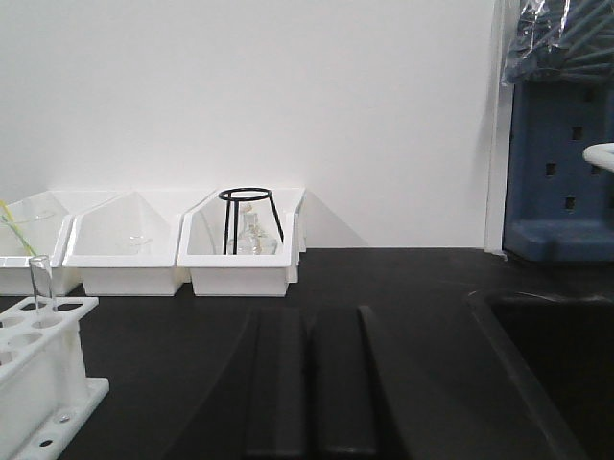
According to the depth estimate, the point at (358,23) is 770 mm from the camera.
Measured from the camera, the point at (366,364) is 90 mm away.
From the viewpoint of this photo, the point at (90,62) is 817 mm away.
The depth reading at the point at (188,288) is 699 mm.
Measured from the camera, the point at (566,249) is 713 mm away.
